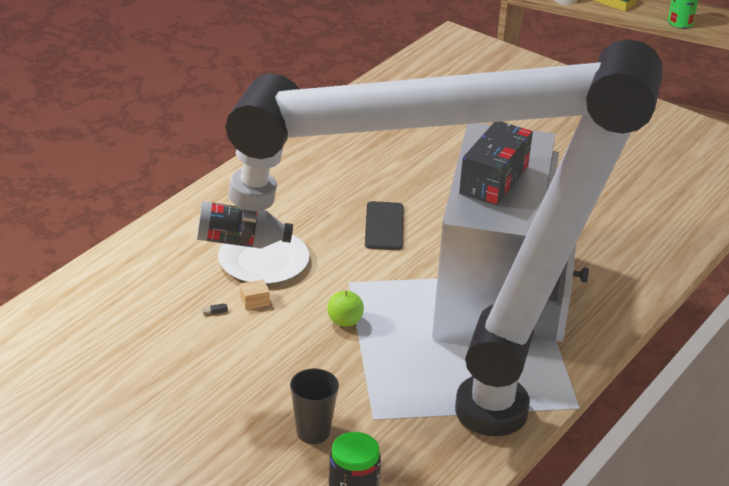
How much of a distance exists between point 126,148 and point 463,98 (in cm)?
244.0

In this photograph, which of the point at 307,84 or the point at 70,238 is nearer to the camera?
the point at 70,238

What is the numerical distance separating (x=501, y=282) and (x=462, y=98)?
47.2 cm

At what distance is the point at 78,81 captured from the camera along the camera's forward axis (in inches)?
176.06

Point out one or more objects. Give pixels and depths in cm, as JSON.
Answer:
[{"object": "jar", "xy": [355, 461], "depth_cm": 196.0}, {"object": "block", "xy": [254, 294], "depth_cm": 239.9}]

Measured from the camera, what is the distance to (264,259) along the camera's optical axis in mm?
2523

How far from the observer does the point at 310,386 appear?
216.2 cm

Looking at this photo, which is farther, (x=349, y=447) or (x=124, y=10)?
(x=124, y=10)

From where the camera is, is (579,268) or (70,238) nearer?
(579,268)

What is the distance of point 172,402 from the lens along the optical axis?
221.9cm

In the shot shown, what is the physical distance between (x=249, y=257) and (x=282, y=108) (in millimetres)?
596

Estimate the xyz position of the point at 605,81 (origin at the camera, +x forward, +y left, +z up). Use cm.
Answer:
(178.7, -30.8, 20.6)

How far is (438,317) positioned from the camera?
2.333m

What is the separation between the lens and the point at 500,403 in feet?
7.135

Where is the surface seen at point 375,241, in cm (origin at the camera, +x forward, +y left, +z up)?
(257.5, -2.0, 0.4)

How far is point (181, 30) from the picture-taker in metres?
4.774

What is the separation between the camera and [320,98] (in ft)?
6.436

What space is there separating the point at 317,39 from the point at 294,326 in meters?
2.528
